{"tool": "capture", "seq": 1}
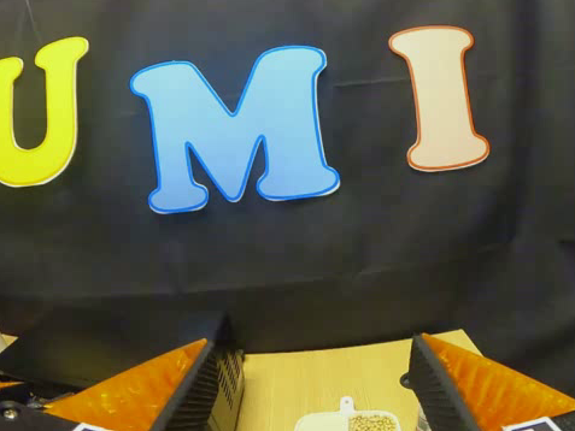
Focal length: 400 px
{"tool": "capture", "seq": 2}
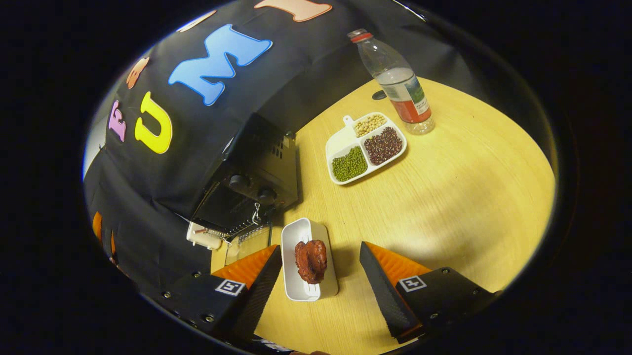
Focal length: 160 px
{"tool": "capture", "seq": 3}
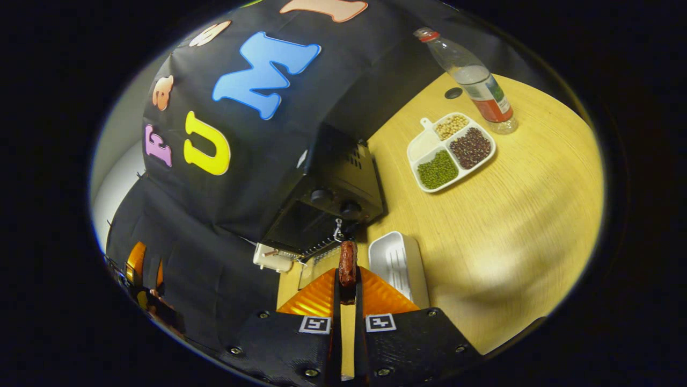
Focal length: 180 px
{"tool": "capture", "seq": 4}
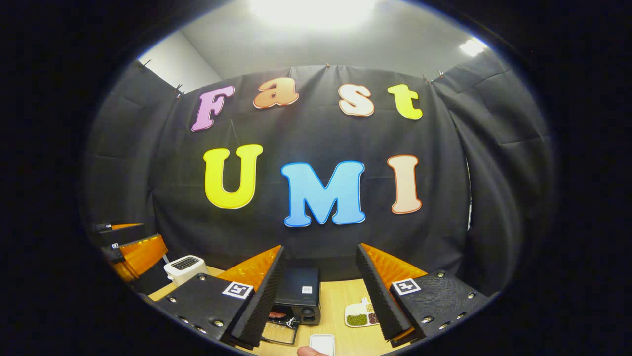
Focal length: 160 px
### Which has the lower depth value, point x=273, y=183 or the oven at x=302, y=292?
the oven at x=302, y=292

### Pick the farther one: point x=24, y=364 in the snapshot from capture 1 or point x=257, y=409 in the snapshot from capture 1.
point x=257, y=409 in the snapshot from capture 1

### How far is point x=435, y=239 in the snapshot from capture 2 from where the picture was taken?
136 mm

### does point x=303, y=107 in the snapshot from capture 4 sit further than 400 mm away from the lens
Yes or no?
yes

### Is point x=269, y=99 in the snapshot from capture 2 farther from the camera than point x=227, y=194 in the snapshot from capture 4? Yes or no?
no

